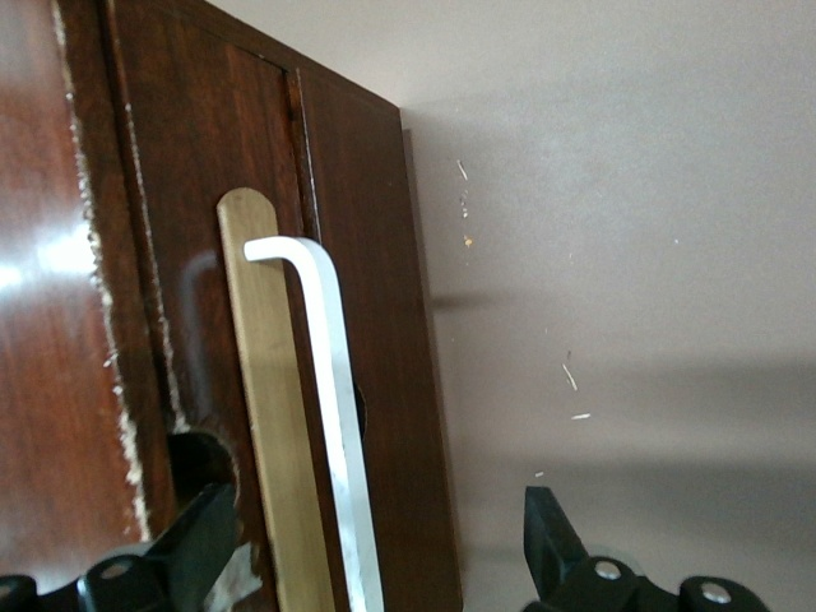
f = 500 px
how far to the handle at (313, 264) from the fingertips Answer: Looks like 82 millimeters.
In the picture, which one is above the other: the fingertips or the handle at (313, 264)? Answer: In the picture, the handle at (313, 264) is above the fingertips.
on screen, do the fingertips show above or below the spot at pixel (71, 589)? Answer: In the picture, the fingertips are above the spot at pixel (71, 589).
